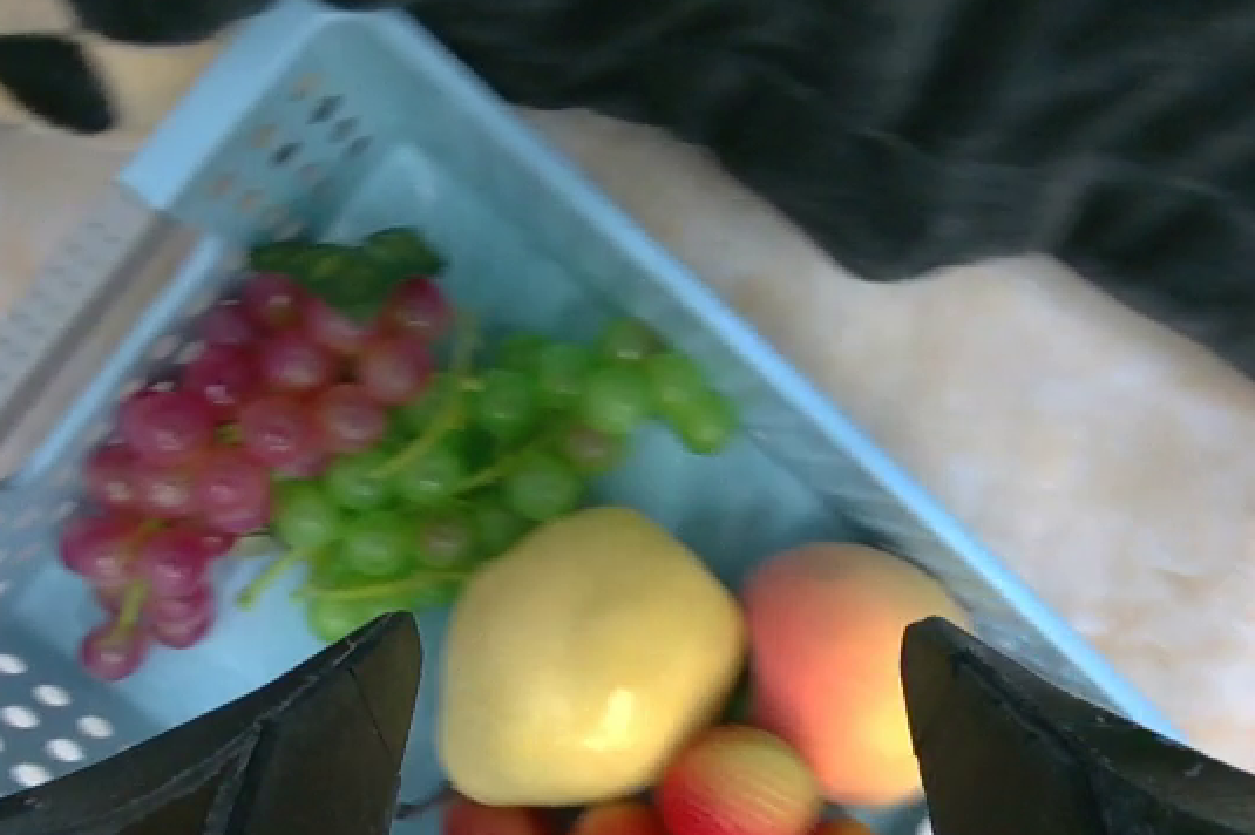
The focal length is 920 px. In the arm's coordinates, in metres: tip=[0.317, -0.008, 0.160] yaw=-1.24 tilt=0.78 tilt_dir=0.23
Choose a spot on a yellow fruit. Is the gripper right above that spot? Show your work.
Yellow fruit: at (594, 641)
Going straight down, the gripper lands at: (635, 569)
Offset right in the image ≈ -0.011 m
Offset up in the image ≈ -0.016 m
Image right, in the arm's axes = (cos(yaw), sin(yaw)) = (cos(-1.24), sin(-1.24)) = (0.325, -0.946)
Image up, in the arm's axes = (-sin(yaw), cos(yaw)) = (0.946, 0.325)
Move = offset right × image right + offset up × image up = -0.011 × (0.325, -0.946) + (-0.016) × (0.946, 0.325) = (-0.019, 0.005) m
Goal = tip + move = (0.317, -0.008) + (-0.019, 0.005) = (0.298, -0.003) m
Distance to move = √((-0.019)² + 0.005²) = 0.01965 m
Lined up (within 0.02 m)? 0.01965 < 0.02, so yes
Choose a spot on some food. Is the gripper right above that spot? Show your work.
Food: at (829, 606)
Going straight down, the gripper lands at: (635, 569)
Offset right in the image ≈ 0.051 m
Offset up in the image ≈ -0.011 m
Image right, in the arm's axes = (cos(yaw), sin(yaw)) = (cos(-1.24), sin(-1.24)) = (0.325, -0.946)
Image up, in the arm's axes = (-sin(yaw), cos(yaw)) = (0.946, 0.325)
Move = offset right × image right + offset up × image up = 0.051 × (0.325, -0.946) + (-0.011) × (0.946, 0.325) = (0.006, -0.052) m
Goal = tip + move = (0.317, -0.008) + (0.006, -0.052) = (0.323, -0.060) m
Distance to move = √(0.006² + (-0.052)²) = 0.052 m
Lined up (within 0.02 m)? 0.052 ≥ 0.02, so no
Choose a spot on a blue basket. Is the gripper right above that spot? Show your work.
Blue basket: at (334, 125)
Going straight down, the gripper lands at: (635, 569)
Offset right in the image ≈ -0.074 m
Offset up in the image ≈ 0.112 m
Image right, in the arm's axes = (cos(yaw), sin(yaw)) = (cos(-1.24), sin(-1.24)) = (0.325, -0.946)
Image up, in the arm's axes = (-sin(yaw), cos(yaw)) = (0.946, 0.325)
Move = offset right × image right + offset up × image up = -0.074 × (0.325, -0.946) + 0.112 × (0.946, 0.325) = (0.082, 0.106) m
Goal = tip + move = (0.317, -0.008) + (0.082, 0.106) = (0.399, 0.098) m
Distance to move = √(0.082² + 0.106²) = 0.134 m
Lined up (within 0.02 m)? 0.134 ≥ 0.02, so no
